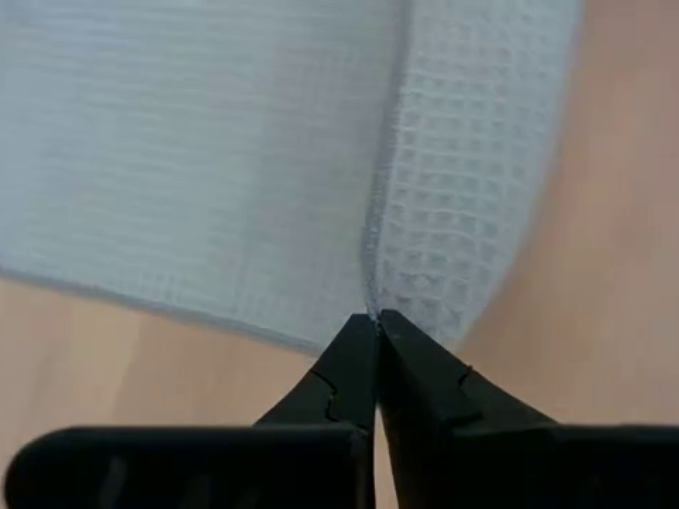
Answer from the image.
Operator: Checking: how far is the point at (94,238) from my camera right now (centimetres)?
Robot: approx. 23.3 centimetres
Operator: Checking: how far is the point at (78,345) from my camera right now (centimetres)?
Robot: approx. 23.3 centimetres
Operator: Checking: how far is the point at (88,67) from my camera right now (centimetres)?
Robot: approx. 23.7 centimetres
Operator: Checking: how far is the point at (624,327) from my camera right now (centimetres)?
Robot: approx. 18.9 centimetres
